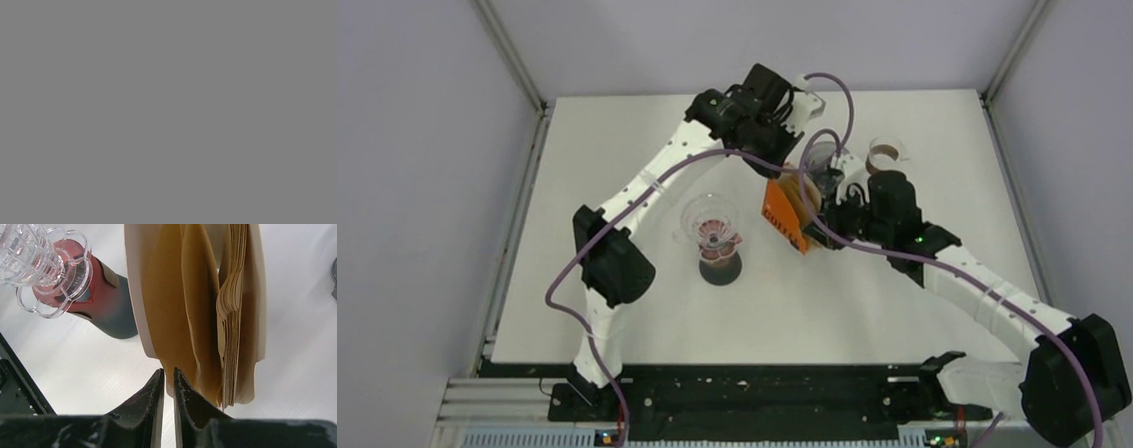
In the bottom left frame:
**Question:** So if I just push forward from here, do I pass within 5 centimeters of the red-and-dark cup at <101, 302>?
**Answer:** No.

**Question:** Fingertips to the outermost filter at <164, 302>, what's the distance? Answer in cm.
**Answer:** 4.8 centimeters.

